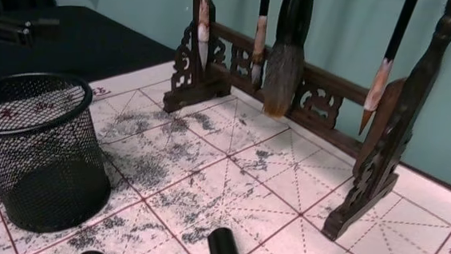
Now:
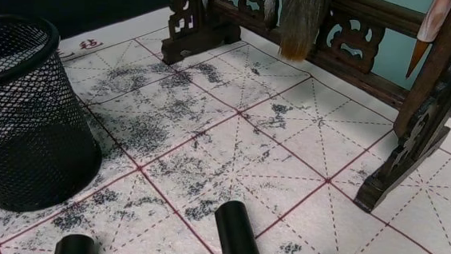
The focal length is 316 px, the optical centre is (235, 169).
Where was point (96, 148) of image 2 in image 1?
[106, 181]
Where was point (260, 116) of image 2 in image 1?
[246, 159]
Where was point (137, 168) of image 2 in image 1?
[142, 200]
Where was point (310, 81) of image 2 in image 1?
[288, 132]
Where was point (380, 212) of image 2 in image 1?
[342, 240]
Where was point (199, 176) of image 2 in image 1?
[194, 207]
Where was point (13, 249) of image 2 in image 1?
out of view
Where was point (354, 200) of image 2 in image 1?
[321, 230]
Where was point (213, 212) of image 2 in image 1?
[205, 237]
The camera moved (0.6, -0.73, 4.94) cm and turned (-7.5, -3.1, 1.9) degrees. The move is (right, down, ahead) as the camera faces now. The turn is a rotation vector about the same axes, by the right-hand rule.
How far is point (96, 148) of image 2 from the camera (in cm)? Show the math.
Match in image 1: (106, 181)
Lens distortion: small
Corrected for the turn = (106, 181) rotated by (7.5, 3.1, -1.9) degrees = (125, 144)
Parallax in x = 125 - 96 = 29 px
Pixels from centre = 125 - 235 = -110 px
Depth = (focal length * move right - pixels from centre * move ahead) / parallax = (316 * 0.6 - (-110) * 4.94) / 29 = (189.6 - (-543.4)) / 29 = 733 / 29 = 25.3 cm
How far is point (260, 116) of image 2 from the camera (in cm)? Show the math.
Match in image 1: (246, 159)
Lens distortion: small
Corrected for the turn = (246, 159) rotated by (7.5, 3.1, -1.9) degrees = (262, 116)
Parallax in x = 262 - 260 = 2 px, too small to triangulate
Depth ~ 28.7 cm
